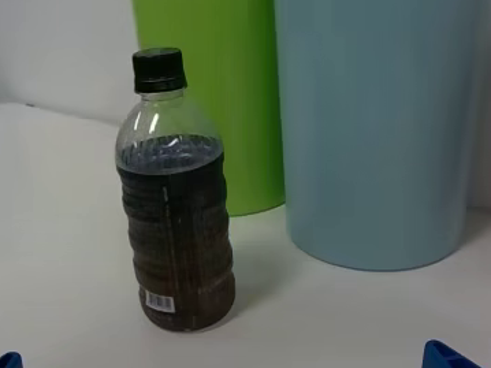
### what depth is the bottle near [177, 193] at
around 32.0 centimeters

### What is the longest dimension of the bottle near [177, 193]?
around 18.4 centimeters

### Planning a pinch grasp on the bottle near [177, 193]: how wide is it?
around 6.5 centimeters

